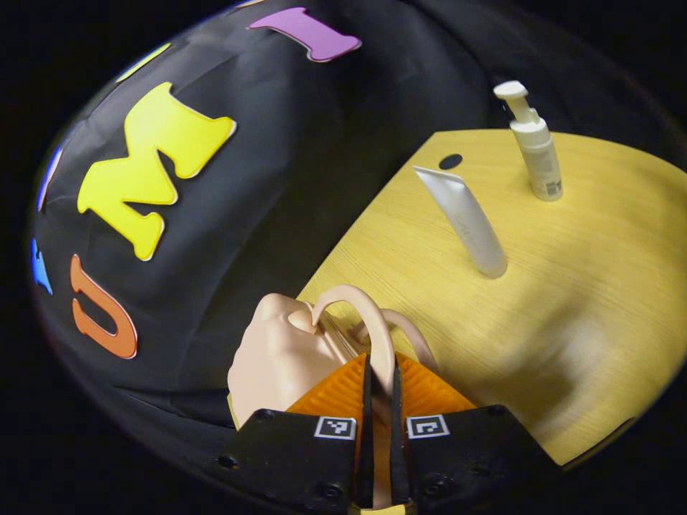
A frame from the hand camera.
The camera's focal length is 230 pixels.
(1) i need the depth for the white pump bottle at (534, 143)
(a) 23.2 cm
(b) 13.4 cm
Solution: b
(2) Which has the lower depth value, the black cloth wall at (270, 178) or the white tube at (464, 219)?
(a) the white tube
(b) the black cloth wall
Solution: a
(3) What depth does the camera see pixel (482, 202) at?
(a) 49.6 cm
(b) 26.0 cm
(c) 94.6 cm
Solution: b
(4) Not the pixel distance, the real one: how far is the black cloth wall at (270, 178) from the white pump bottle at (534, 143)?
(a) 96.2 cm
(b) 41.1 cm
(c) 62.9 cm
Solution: b
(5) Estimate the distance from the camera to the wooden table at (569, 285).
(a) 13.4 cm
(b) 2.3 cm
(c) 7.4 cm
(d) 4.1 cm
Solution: a
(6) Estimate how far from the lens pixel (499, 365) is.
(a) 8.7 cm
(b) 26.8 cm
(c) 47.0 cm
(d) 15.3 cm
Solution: d
